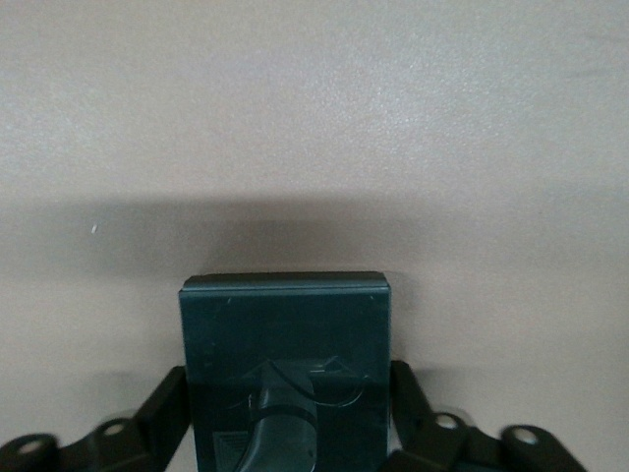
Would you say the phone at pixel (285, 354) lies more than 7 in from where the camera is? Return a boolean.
false
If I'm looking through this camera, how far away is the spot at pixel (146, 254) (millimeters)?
140 mm
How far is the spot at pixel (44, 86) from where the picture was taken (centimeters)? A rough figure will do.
13 cm
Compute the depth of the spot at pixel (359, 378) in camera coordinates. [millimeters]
130 mm
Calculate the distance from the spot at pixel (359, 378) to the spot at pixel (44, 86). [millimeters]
148 mm
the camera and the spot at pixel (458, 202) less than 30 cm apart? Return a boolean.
true
